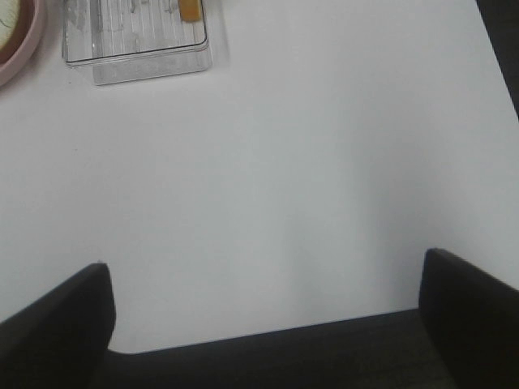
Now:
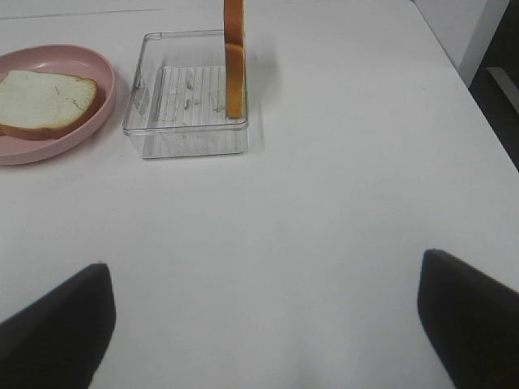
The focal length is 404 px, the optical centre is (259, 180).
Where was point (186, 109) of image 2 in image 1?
[132, 11]
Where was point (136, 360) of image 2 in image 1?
[133, 303]
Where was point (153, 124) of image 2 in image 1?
[98, 39]
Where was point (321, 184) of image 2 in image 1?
[294, 103]
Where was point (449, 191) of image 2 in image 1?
[426, 101]
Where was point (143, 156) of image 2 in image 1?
[95, 83]
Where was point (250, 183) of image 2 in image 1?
[219, 108]
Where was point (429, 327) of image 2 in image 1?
on the gripper
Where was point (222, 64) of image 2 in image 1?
out of view
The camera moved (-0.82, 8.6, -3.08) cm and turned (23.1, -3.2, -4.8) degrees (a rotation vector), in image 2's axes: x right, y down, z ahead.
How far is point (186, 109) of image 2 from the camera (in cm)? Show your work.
Same point in image 1: (132, 11)
Lens distortion: small
With the camera's turn undone = (132, 11) rotated by (-23.1, 3.2, 4.8) degrees = (172, 176)
Shift in y = 176 - 109 = 67 px
Pixels from centre = 176 - 180 = -4 px
Depth = (focal length · move down - pixels from centre · move ahead) / shift = (404 · 8.6 - (-4) · (-3.08)) / 67 = (3474.4 - 12.32) / 67 = 3462.08 / 67 = 51.7 cm
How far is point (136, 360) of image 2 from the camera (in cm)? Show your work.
Same point in image 1: (133, 303)
Lens distortion: small
With the camera's turn undone = (133, 303) rotated by (-23.1, 3.2, 4.8) degrees = (111, 500)
Shift in y = 500 - 360 = 140 px
Pixels from centre = 500 - 180 = 320 px
Depth = (focal length · move down - pixels from centre · move ahead) / shift = (404 · 8.6 - 320 · (-3.08)) / 140 = (3474.4 - (-985.6)) / 140 = 4460 / 140 = 31.9 cm
